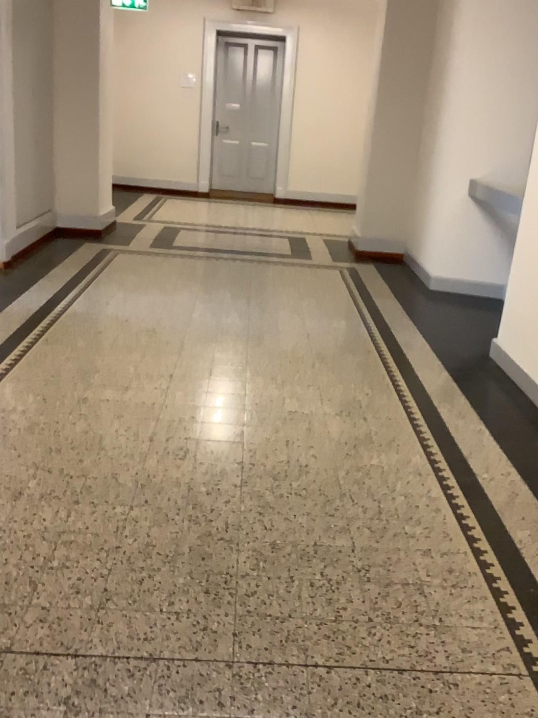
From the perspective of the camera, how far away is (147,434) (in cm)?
348

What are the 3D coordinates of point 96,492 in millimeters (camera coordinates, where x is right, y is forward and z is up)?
(-642, 2949, -498)

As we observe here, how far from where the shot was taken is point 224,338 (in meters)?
4.89

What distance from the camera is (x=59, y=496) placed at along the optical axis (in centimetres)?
291

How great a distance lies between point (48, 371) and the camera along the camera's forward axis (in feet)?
13.5

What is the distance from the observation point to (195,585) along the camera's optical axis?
2463mm

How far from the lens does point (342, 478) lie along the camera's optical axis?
3.23m

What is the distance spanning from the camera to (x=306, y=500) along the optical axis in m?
3.03

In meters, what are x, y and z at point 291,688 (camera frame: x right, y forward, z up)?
(0.06, 2.06, -0.86)

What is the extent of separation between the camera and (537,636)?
2321 mm

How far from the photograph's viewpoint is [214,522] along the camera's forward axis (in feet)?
9.28

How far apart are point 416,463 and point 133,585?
4.78ft

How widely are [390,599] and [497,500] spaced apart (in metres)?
0.86

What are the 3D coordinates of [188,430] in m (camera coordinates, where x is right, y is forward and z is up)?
(-0.36, 3.55, -0.32)
